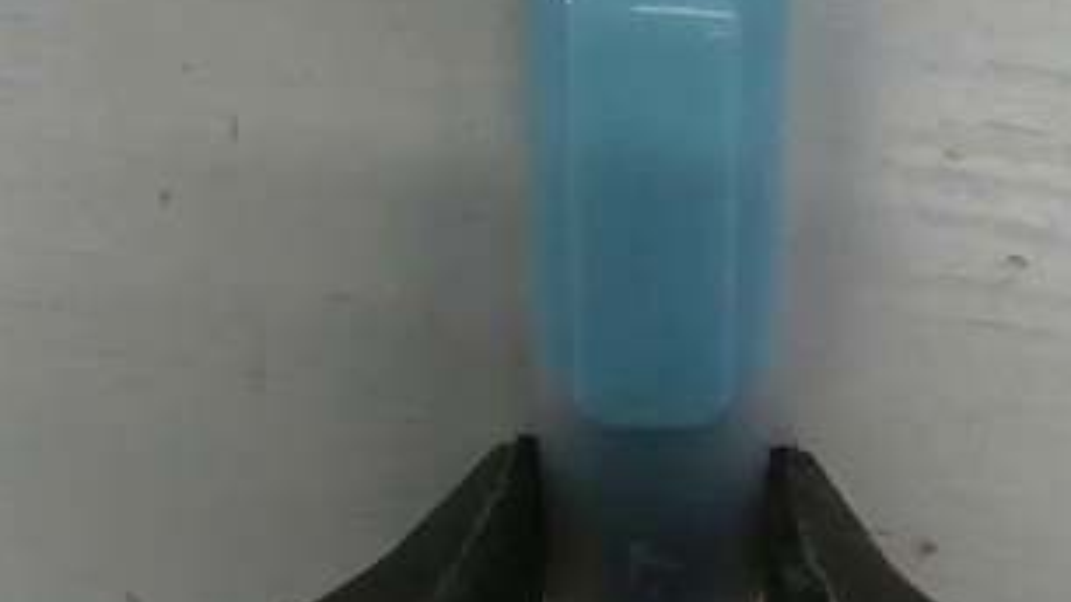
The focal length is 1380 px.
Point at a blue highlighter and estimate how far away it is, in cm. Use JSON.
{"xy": [656, 12], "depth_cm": 11.5}
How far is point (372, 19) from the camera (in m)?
0.130
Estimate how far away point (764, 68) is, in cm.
12.0
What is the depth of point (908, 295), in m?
0.142
